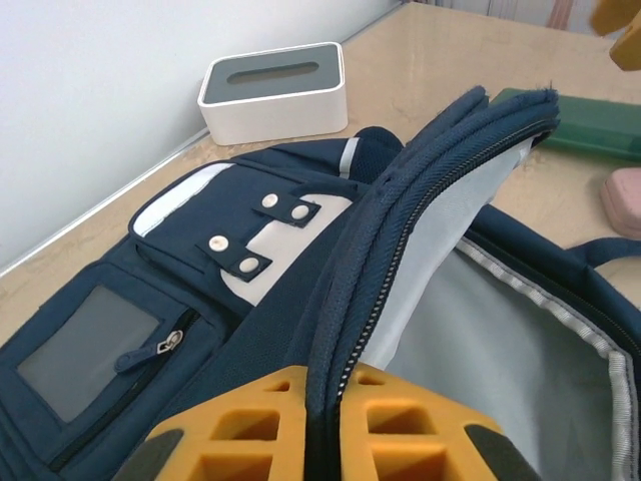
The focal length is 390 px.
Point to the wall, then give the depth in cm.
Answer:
(100, 99), 46.3 cm

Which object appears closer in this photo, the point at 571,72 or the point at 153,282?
the point at 153,282

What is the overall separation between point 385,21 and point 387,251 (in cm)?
70.9

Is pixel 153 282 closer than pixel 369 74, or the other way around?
pixel 153 282

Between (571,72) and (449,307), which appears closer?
(449,307)

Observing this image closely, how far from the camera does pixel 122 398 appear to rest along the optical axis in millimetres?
238

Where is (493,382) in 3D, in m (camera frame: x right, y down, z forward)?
(0.105, 0.085, 0.229)

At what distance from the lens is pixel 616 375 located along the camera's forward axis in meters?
0.198

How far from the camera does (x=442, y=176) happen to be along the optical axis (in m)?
0.087

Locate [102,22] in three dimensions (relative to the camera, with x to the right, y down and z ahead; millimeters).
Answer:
(-236, -238, 427)

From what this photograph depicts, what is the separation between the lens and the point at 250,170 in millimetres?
359

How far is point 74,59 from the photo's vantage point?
42.5 centimetres

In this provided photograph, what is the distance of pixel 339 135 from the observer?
1.601 feet

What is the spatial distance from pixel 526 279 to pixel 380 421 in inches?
8.66

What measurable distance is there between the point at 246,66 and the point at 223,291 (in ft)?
1.187

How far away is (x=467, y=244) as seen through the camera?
0.282 m

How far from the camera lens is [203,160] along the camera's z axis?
1.611ft

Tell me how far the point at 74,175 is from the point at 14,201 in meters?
0.070
